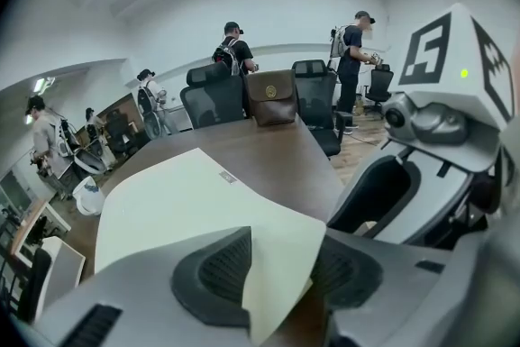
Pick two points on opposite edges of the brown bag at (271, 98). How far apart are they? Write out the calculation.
Real span ≈ 16.8 cm
Edge pixels: (248, 100), (296, 96)
Span in the image = √((296 − 248)² + (100 − 96)²) = 48 px
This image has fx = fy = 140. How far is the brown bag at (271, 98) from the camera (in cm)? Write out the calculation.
Depth = focal length × real span / span in the image = 140 × 16.8 / 48 = 49.0 cm
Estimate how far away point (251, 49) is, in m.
2.106
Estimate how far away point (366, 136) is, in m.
1.900
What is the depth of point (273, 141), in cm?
38.9
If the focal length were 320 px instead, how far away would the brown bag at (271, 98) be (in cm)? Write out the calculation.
Depth = focal length × real span / span in the image = 320 × 16.8 / 48 = 112.0 cm
